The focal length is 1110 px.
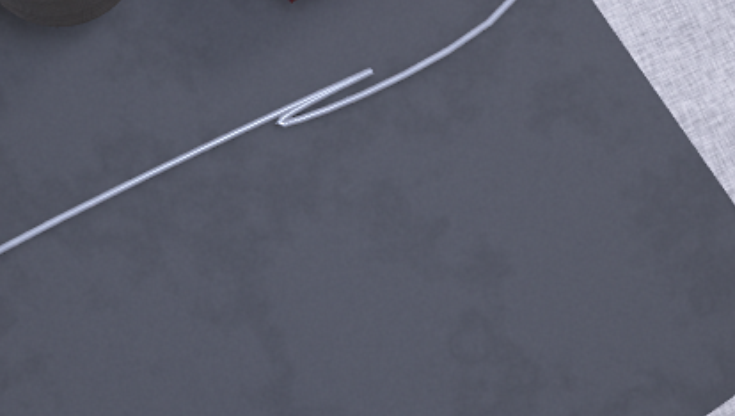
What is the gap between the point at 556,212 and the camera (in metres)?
0.478

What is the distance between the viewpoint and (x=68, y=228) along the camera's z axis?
461mm

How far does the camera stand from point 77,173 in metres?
0.464

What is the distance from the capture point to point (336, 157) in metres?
0.474

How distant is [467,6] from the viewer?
1.599 ft

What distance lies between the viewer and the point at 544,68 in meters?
0.486

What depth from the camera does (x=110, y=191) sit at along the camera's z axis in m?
0.461
